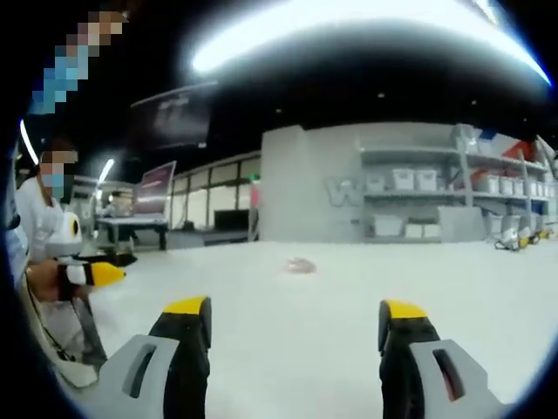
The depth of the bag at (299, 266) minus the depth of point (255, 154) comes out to -338.3 cm.
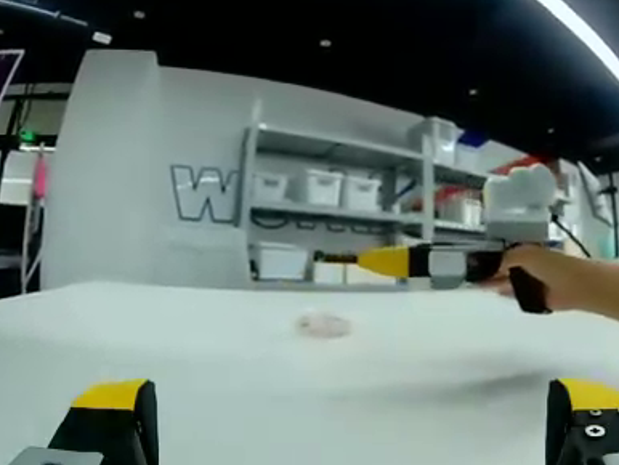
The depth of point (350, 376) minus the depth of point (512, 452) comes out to 18.2 cm.
